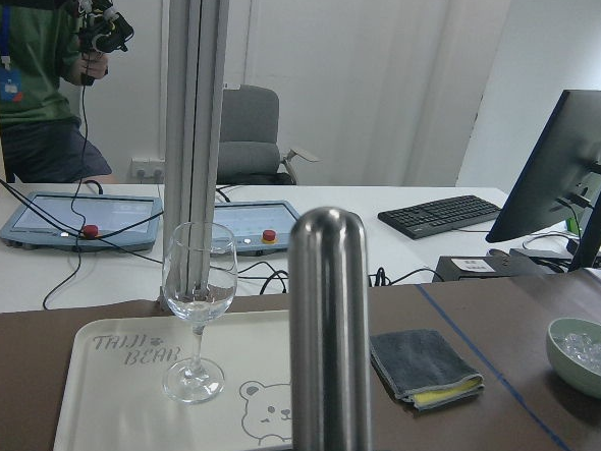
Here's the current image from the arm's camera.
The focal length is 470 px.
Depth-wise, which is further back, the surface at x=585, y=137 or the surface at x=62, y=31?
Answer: The surface at x=62, y=31.
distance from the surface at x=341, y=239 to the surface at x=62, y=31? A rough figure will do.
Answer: 1538 mm.
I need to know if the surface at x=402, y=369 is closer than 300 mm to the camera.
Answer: Nope.
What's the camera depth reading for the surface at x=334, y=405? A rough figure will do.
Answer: 111 mm.
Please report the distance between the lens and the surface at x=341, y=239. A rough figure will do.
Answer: 118 mm.
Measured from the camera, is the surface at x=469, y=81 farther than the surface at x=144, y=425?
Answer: Yep.
